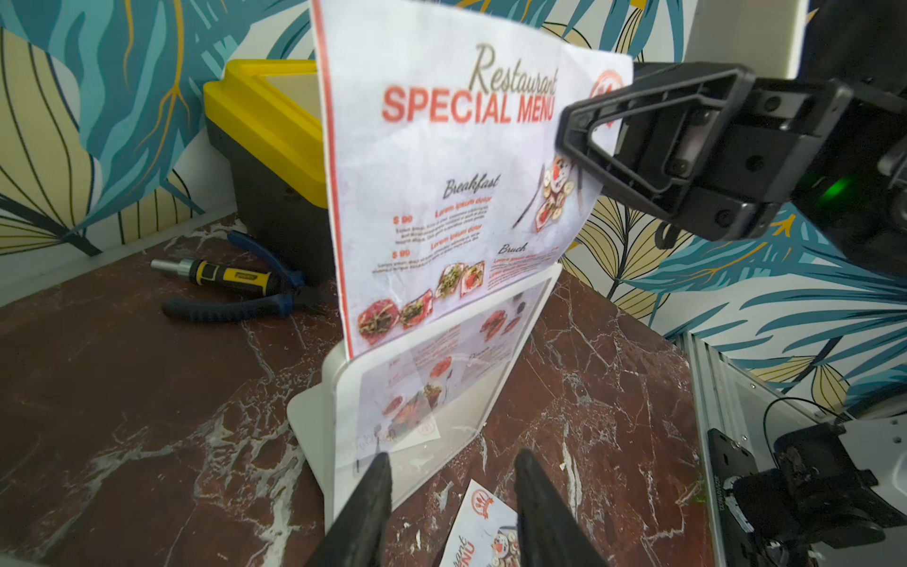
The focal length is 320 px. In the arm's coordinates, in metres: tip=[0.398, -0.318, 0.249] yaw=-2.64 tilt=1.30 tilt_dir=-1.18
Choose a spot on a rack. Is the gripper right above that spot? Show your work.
Rack: pixel (337, 406)
Spot straight below the gripper: below the image
Error right in the image: about -0.036 m
Error up in the image: about 0.026 m
Image right, in the arm's axes = (cos(yaw), sin(yaw)) = (cos(-2.64), sin(-2.64)) = (-0.877, -0.481)
Image up, in the arm's axes = (-sin(yaw), cos(yaw)) = (0.481, -0.877)
Move = error right * image right + error up * image up = -0.036 * (-0.877, -0.481) + 0.026 * (0.481, -0.877) = (0.044, -0.005) m
Target = tip + move = (0.398, -0.318) + (0.044, -0.005) = (0.442, -0.323) m
Distance to move = sqrt(0.044^2 + (-0.005)^2) = 0.044 m
Lined up (within 0.02 m)? 0.044 >= 0.02, so no
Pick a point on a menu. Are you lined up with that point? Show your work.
Menu: pixel (440, 197)
Spot straight below the gripper: below the image
Error right in the image: about -0.019 m
Error up in the image: about 0.067 m
Image right, in the arm's axes = (cos(yaw), sin(yaw)) = (cos(-2.64), sin(-2.64)) = (-0.877, -0.481)
Image up, in the arm's axes = (-sin(yaw), cos(yaw)) = (0.481, -0.877)
Move = error right * image right + error up * image up = -0.019 * (-0.877, -0.481) + 0.067 * (0.481, -0.877) = (0.049, -0.050) m
Target = tip + move = (0.398, -0.318) + (0.049, -0.050) = (0.447, -0.368) m
Distance to move = sqrt(0.049^2 + (-0.050)^2) = 0.070 m
Lined up (within 0.02 m)? 0.070 >= 0.02, so no
